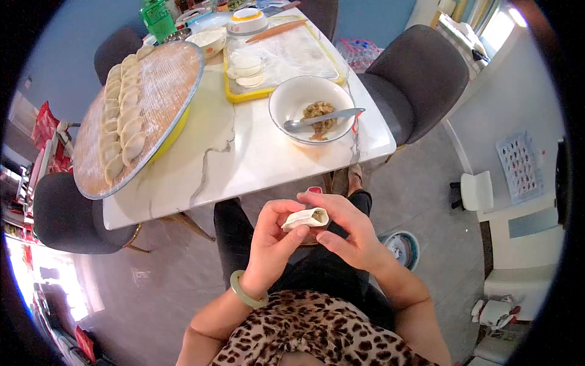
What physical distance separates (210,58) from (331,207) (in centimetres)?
54.0

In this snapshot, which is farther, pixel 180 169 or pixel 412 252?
pixel 412 252

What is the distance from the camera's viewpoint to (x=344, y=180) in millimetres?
1131

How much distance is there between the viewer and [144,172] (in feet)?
1.152

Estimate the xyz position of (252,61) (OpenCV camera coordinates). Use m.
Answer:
(-0.084, -0.315, 0.414)

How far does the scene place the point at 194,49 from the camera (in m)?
0.285

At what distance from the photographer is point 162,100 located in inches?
9.70

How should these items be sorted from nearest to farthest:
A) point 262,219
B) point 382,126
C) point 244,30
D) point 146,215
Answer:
point 262,219 < point 146,215 < point 382,126 < point 244,30

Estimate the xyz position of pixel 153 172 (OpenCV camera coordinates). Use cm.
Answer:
(-30.1, -2.2, 35.3)

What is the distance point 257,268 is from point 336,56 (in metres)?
0.564

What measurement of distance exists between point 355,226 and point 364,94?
35.8 centimetres

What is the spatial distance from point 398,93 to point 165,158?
94.5 centimetres

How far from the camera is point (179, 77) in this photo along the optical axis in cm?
26.0

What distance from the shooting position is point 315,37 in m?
0.466

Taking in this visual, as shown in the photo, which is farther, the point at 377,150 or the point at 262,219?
the point at 377,150

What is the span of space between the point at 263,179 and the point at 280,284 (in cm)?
35.8

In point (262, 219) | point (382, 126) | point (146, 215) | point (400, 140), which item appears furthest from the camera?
point (400, 140)

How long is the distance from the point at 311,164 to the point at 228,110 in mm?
225

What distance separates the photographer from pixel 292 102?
0.348m

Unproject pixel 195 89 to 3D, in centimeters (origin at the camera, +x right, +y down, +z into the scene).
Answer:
(-14.4, -14.9, 25.1)

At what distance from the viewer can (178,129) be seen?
375 millimetres

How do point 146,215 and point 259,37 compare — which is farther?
point 259,37

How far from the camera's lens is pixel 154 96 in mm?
250
